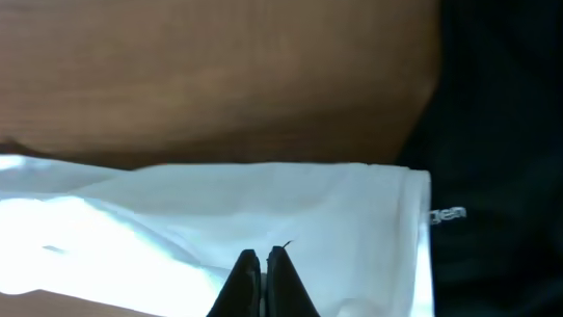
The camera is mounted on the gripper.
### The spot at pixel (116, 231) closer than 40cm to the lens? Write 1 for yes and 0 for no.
1

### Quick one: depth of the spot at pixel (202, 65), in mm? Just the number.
235

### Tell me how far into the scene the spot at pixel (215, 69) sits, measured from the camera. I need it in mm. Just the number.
233

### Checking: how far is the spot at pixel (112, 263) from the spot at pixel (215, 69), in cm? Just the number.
16.0

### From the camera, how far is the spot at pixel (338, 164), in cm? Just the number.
21.0

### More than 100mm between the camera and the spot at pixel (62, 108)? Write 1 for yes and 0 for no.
1

